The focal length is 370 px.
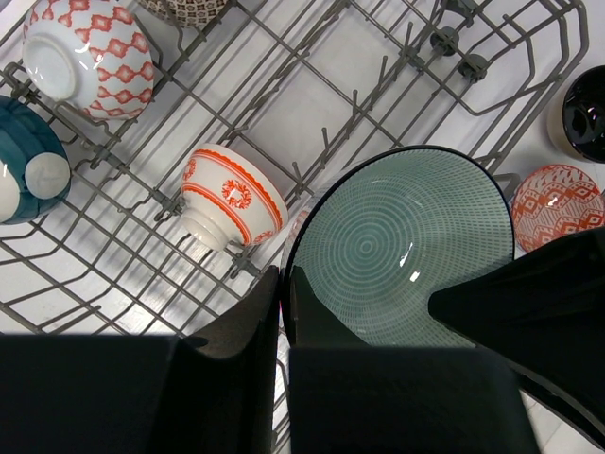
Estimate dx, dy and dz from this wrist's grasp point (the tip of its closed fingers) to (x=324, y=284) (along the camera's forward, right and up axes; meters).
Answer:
(0.034, 0.018, -0.009)

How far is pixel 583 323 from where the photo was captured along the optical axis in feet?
0.442

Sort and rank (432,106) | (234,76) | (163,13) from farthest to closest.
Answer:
(432,106), (234,76), (163,13)

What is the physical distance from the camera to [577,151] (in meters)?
0.425

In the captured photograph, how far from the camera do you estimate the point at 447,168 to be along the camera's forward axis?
0.516 feet

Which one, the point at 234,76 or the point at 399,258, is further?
the point at 234,76

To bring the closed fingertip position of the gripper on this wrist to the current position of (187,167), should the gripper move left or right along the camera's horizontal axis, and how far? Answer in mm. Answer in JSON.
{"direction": "left", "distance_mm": 97}

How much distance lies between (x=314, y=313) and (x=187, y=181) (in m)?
0.266

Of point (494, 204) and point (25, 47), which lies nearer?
point (494, 204)

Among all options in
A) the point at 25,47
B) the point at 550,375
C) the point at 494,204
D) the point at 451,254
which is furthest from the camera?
the point at 25,47

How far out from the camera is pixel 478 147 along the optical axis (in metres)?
0.465

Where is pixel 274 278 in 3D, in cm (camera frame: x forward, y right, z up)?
(12.5, -0.9, -1.7)

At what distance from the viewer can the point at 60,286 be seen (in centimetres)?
36.0

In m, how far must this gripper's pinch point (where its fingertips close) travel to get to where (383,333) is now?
0.074

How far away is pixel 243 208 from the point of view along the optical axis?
316 mm

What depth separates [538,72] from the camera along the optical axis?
1.550ft

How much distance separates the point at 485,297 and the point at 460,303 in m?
0.011

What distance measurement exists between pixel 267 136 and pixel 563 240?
0.336 m

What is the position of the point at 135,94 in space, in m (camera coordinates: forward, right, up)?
(0.335, -0.151, 0.123)

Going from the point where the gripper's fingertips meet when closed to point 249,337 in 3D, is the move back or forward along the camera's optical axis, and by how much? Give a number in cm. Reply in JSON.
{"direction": "back", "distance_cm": 7.2}

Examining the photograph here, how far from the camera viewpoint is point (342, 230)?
0.592 ft

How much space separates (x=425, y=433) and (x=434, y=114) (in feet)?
1.586

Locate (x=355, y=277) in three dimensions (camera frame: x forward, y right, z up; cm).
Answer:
(19.3, 2.9, -2.5)

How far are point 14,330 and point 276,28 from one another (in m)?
0.453

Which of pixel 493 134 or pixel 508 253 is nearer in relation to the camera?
pixel 508 253

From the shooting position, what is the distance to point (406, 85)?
1.429 feet

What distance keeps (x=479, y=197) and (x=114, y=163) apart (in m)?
0.359
